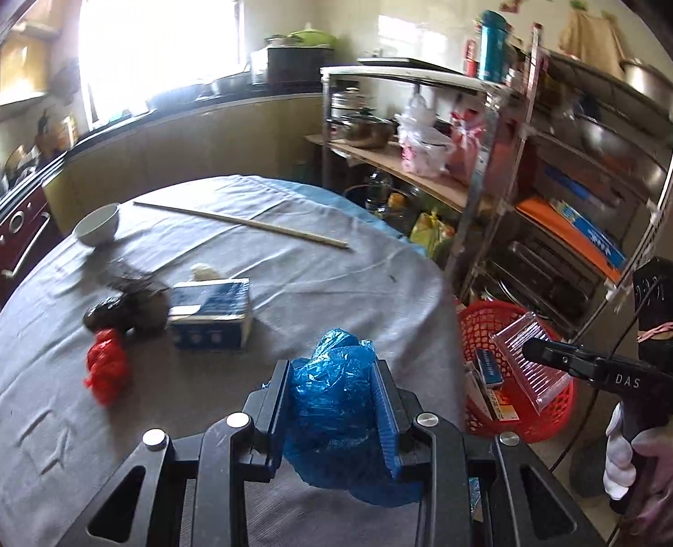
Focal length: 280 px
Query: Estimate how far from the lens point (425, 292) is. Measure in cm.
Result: 33.0
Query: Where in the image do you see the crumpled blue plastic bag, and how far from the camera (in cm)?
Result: (336, 407), 9.8cm
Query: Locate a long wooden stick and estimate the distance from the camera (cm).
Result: (261, 226), 44.6cm
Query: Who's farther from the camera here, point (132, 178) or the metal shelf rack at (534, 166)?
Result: point (132, 178)
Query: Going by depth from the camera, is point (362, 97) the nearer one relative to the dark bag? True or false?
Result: false
